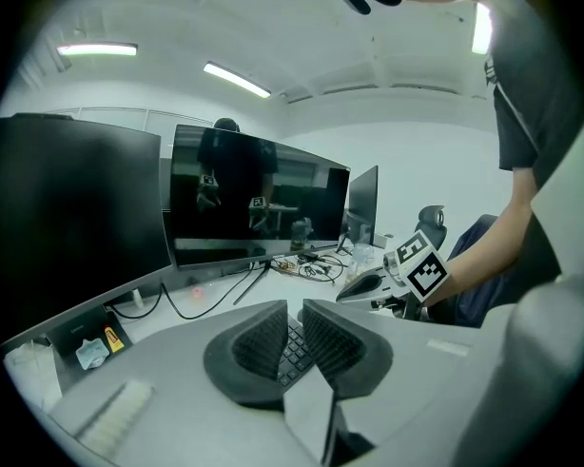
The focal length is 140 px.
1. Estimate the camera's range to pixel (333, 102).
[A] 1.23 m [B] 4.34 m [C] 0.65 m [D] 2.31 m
D
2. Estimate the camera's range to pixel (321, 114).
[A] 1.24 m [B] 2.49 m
B
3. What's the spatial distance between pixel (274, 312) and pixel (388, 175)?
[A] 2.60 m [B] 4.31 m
A
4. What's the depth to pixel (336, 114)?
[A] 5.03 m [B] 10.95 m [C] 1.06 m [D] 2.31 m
D
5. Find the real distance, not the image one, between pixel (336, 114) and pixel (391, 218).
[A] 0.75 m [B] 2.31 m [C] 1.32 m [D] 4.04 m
B
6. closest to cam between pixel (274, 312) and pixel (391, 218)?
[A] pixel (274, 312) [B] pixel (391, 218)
A
